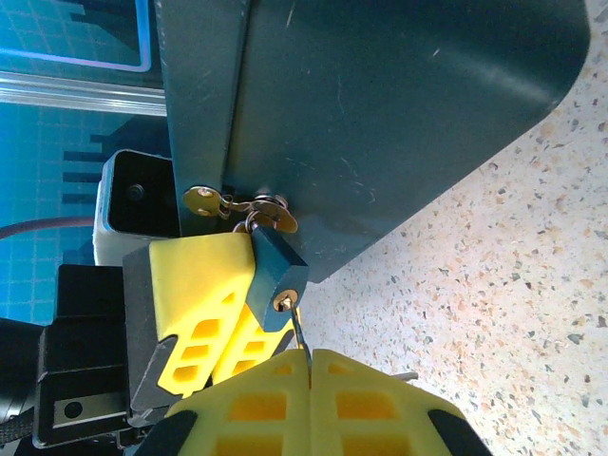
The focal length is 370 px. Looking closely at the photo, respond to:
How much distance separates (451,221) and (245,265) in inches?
3.75

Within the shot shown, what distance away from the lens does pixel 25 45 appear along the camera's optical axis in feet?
2.042

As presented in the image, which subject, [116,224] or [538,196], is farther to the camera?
[116,224]

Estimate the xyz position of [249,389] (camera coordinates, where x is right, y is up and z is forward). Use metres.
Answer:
(-0.011, -0.031, 0.072)

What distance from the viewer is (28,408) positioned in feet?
0.605

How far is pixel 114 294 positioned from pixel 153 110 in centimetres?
71.8

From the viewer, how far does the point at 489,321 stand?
0.472 ft

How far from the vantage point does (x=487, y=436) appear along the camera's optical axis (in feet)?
0.475

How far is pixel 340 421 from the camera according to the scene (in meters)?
0.061

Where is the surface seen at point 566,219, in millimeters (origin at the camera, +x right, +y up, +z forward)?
(82, 4, 116)

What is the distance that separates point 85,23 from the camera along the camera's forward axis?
0.587 meters

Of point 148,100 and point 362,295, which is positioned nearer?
point 362,295

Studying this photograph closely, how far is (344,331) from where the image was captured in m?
0.261

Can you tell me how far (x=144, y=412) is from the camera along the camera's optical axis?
0.135 m

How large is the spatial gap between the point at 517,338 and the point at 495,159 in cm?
6.7

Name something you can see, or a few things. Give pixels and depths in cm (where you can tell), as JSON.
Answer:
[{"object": "key", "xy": [300, 335]}, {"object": "padlock", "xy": [276, 269], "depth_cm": 10.9}, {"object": "brass hasp", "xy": [236, 206], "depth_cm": 12.4}]

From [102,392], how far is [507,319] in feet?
0.519

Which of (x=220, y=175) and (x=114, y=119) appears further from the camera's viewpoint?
(x=114, y=119)
